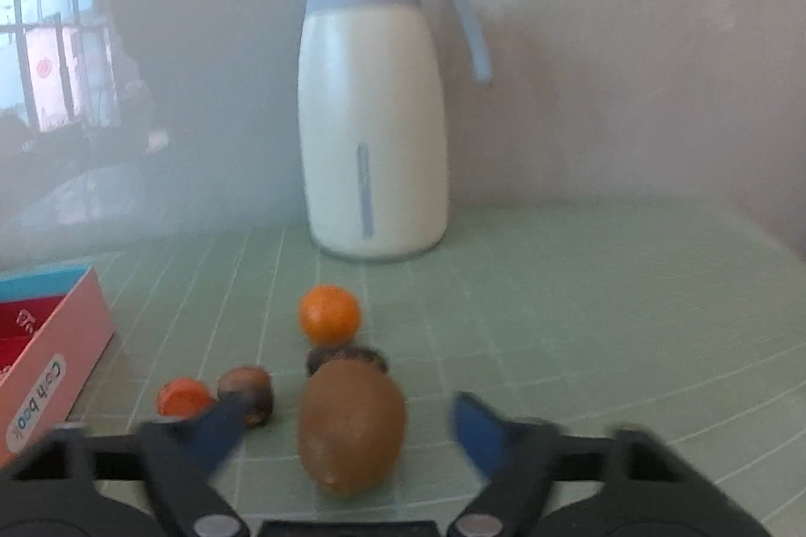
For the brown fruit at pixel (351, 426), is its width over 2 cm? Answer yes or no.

yes

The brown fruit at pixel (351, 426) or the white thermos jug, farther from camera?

the white thermos jug

